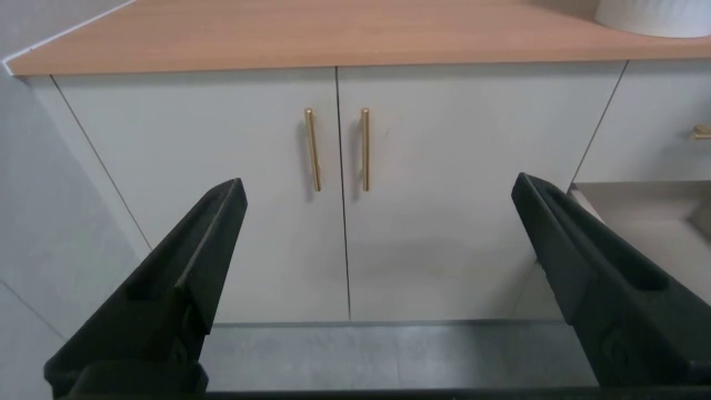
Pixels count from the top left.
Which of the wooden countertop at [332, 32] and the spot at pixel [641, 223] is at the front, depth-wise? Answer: wooden countertop at [332, 32]
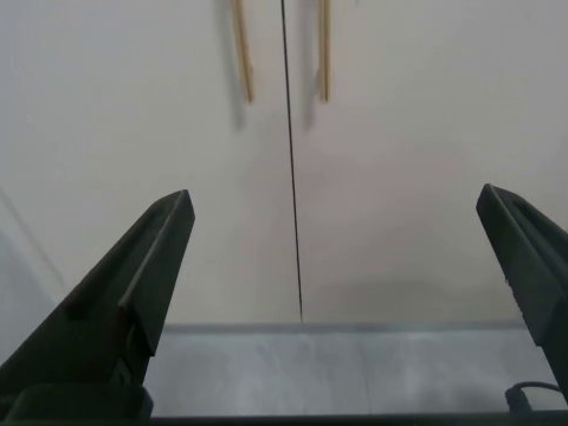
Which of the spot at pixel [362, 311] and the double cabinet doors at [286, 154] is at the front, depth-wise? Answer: double cabinet doors at [286, 154]
